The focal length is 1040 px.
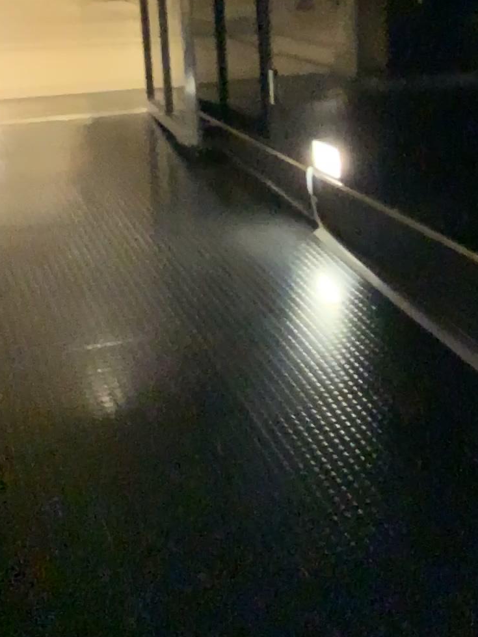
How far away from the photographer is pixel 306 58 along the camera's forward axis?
15.1 ft

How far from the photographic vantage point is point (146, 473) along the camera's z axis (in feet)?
9.11

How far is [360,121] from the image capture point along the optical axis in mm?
4078

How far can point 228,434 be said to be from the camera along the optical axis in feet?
9.65

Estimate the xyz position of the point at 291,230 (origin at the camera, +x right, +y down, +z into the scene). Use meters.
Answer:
(0.23, -0.38, 4.50)

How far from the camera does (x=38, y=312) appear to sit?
3.72m

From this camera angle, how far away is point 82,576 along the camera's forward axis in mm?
2404

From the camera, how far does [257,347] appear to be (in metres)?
3.46

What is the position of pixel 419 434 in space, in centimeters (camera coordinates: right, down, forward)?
(50, 32, 290)

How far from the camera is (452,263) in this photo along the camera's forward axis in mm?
3437

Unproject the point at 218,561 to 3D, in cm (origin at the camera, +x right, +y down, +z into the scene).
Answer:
(-4, 55, 244)

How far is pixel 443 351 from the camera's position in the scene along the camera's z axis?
3375mm
